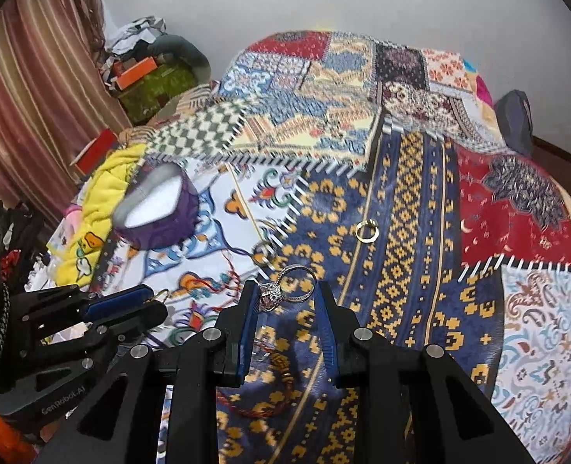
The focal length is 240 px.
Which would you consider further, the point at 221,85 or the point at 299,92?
the point at 221,85

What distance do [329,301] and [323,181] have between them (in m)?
0.142

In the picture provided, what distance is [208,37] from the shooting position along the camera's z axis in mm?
1167

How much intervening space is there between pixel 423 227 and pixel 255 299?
0.154 metres

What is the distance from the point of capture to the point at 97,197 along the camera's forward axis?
1.393 feet

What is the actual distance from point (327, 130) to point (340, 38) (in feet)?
1.873

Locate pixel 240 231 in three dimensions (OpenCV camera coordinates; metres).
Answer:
(-0.040, -0.001, 0.212)

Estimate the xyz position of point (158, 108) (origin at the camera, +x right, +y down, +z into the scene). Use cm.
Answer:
(-83.9, -81.4, 128.0)

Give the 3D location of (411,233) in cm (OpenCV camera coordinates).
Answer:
(10.6, 0.2, 18.2)

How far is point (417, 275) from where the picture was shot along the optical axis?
0.163m

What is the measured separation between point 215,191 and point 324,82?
1.400 feet

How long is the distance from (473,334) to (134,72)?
174.7 cm

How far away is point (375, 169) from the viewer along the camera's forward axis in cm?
20.9

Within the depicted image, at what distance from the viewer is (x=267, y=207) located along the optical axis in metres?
0.227

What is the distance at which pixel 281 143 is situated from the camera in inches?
9.65

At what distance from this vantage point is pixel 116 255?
0.766 feet

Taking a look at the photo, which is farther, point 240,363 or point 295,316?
point 295,316

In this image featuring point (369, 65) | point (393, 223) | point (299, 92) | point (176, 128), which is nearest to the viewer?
point (393, 223)

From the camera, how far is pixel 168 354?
6.7 centimetres

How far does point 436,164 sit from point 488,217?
0.073m

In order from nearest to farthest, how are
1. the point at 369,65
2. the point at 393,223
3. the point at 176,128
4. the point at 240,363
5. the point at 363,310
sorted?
1. the point at 240,363
2. the point at 363,310
3. the point at 393,223
4. the point at 176,128
5. the point at 369,65

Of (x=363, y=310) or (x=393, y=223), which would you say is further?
(x=393, y=223)

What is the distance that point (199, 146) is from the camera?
0.300m
